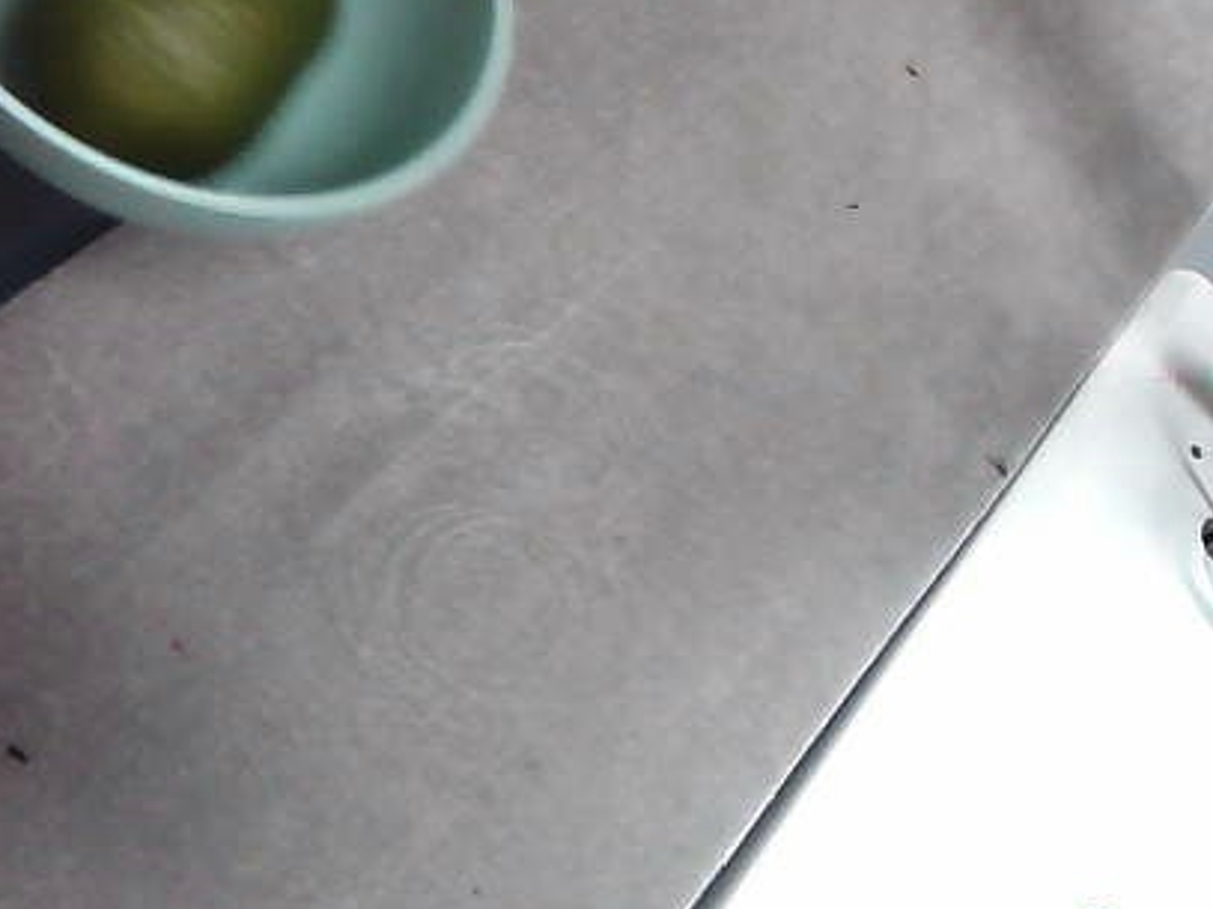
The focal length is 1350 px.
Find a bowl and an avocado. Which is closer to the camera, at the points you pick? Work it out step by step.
Bowl: pixel (368, 108), depth ≈ 35.8 cm
Avocado: pixel (180, 28), depth ≈ 31.8 cm
Compare the depths: 31.8 < 35.8
Answer: avocado
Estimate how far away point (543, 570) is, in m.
0.39
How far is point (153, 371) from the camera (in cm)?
35.6
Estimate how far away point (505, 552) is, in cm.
38.8
